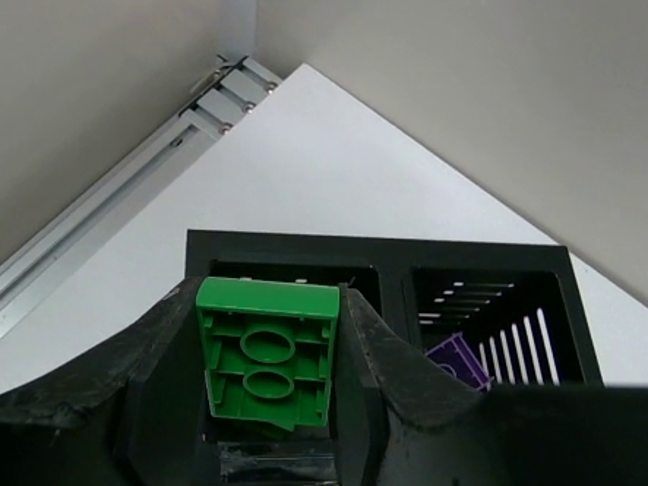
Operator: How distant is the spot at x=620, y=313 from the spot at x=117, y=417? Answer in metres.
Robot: Somewhere around 0.443 m.
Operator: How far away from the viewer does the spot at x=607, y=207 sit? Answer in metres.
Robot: It's about 0.411 m away.
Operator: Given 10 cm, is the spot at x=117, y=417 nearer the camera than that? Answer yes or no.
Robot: Yes
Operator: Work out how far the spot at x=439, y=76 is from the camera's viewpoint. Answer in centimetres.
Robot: Roughly 41.5 cm from the viewpoint.
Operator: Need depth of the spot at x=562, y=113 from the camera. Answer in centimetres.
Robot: 38.0 cm from the camera.
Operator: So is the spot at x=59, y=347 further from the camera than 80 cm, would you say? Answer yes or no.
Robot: No
